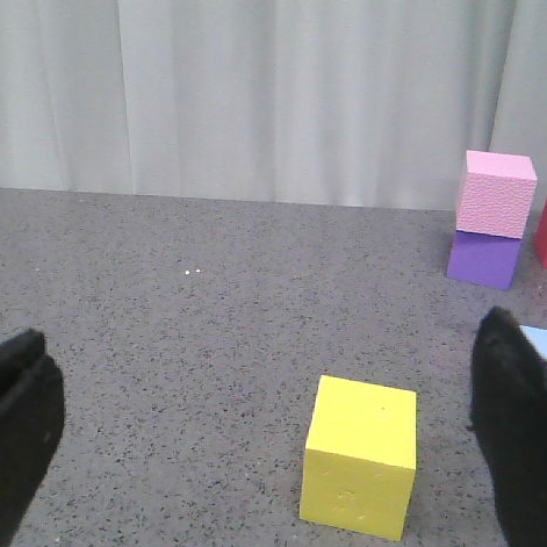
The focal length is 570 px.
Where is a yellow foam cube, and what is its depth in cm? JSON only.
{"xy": [359, 452], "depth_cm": 31.0}
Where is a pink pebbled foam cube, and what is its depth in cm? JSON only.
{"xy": [498, 182], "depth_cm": 51.7}
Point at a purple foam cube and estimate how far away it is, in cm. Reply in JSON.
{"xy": [483, 260], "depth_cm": 56.1}
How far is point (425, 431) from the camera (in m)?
0.41
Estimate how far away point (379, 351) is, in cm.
48.1
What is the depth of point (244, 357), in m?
0.47
